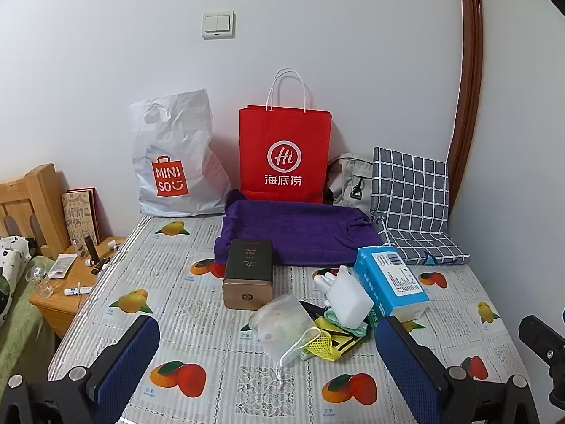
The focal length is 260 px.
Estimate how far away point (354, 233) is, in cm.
61.5
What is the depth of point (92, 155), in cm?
70.9
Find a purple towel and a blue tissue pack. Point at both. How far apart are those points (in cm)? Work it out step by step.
Purple towel: at (308, 235), depth ≈ 61.6 cm
Blue tissue pack: at (397, 294), depth ≈ 39.5 cm
Gap across the image ≈ 16.2 cm
Depth gap = 61.6 - 39.5 = 22.1 cm
Straight-line distance = sqrt(gap across the image^2 + depth gap^2) = sqrt(16.2^2 + 22.1^2) = 27.4 cm
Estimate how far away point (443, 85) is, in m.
0.585
